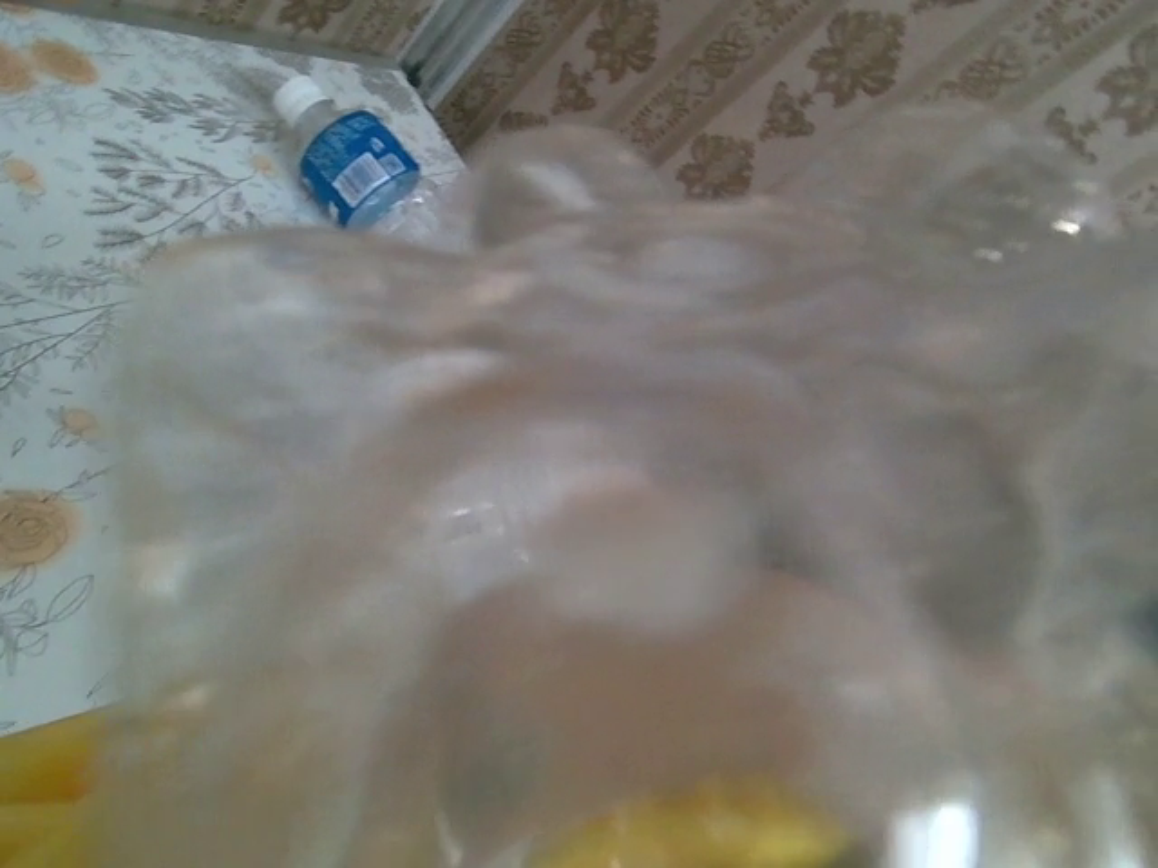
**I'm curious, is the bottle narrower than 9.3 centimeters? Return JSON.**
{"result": true}

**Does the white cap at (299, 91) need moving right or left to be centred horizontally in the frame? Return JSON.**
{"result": "right"}

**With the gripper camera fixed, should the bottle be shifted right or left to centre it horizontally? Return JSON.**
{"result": "right"}

